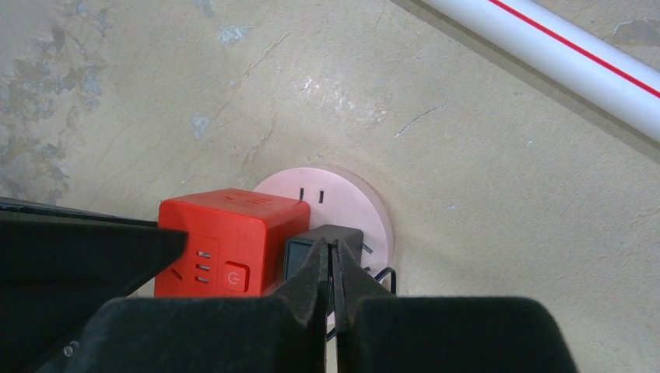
Prompt: If the jaws kept going straight ahead, would they pass within 2 cm of the red cube socket? Write 1 for yes and 0 for no.
Response: 0

Prompt: How far forward until the jaws are level with the red cube socket? A rough figure will do.
Response: 1 cm

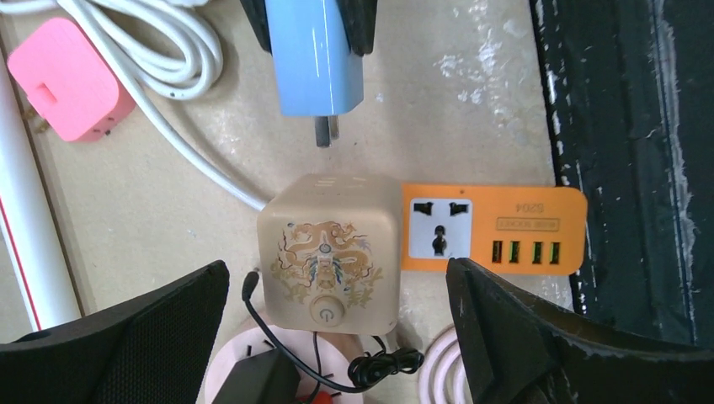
Prompt: How far forward until the jaws are level with the pink adapter? A rough figure will do.
Response: 12 cm

